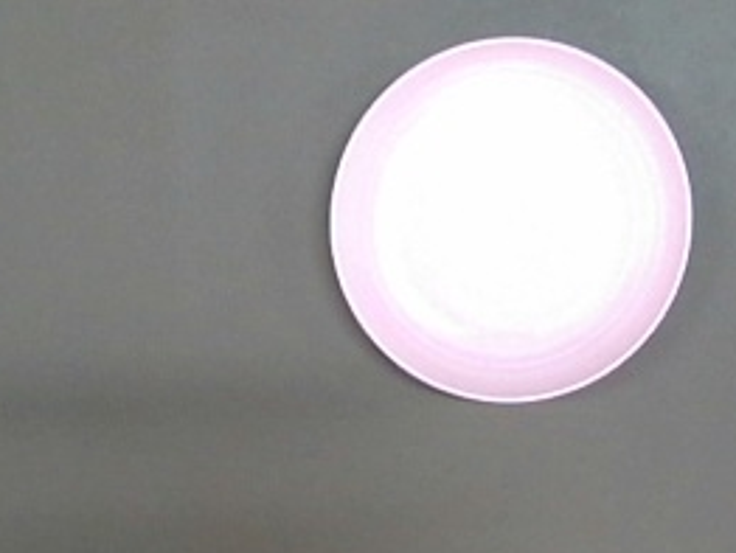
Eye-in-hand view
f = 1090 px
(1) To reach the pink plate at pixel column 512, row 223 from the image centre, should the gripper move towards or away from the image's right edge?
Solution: towards
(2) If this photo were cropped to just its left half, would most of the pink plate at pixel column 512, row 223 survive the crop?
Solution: no
